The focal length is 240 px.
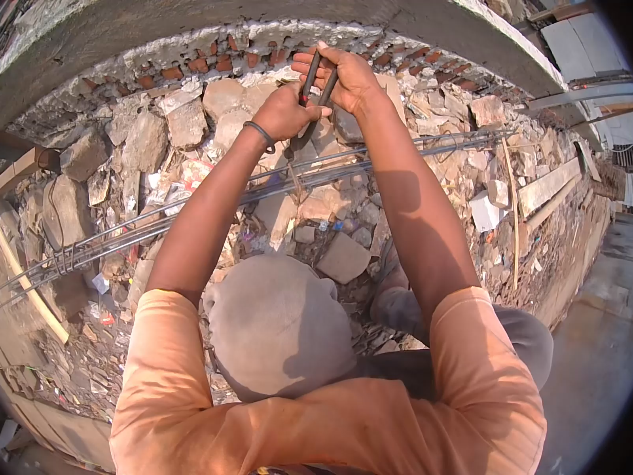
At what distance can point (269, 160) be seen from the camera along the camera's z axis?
1.712ft

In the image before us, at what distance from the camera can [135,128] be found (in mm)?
409

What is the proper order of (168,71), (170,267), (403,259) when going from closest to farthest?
(170,267) < (403,259) < (168,71)

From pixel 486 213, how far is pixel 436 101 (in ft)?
1.239

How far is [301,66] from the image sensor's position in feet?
1.085

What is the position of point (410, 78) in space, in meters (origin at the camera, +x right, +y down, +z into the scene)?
(0.287, -0.461, 0.562)

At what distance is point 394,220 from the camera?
0.966 ft

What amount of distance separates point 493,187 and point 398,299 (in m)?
0.476

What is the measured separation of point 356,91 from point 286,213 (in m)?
0.322

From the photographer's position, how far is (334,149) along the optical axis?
53.9 cm

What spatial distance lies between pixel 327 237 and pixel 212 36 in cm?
51.7

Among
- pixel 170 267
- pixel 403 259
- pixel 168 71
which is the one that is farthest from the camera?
pixel 168 71

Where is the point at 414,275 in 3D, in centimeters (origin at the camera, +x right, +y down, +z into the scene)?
(12.1, 4.6, 27.9)

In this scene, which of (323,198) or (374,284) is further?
(374,284)

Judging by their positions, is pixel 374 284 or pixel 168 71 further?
pixel 374 284

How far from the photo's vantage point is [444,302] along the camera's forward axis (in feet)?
0.728

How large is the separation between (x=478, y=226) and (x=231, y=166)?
2.486ft

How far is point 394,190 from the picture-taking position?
285 mm

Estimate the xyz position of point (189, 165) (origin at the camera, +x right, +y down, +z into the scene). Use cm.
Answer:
(-29.4, -16.9, 49.4)

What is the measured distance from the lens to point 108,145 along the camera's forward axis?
16.49 inches

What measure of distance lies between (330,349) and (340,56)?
1.172ft

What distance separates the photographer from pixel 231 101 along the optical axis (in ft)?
1.479
